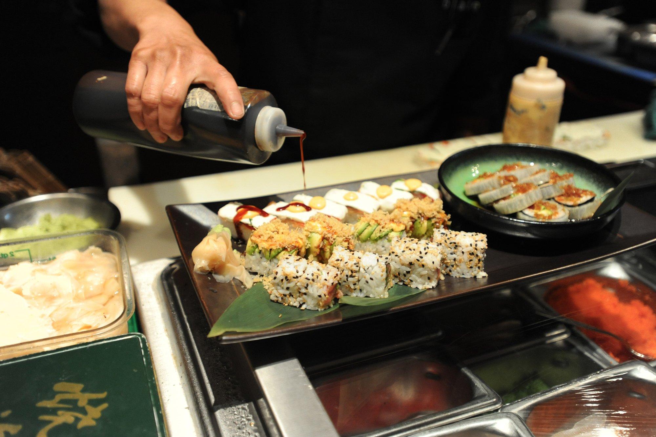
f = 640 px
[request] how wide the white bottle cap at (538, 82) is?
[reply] 5.0 cm
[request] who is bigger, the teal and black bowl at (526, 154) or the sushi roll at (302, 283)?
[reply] the teal and black bowl
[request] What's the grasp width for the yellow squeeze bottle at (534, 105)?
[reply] 6.6 cm
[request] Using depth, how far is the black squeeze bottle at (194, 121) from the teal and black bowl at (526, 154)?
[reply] 37.0 cm
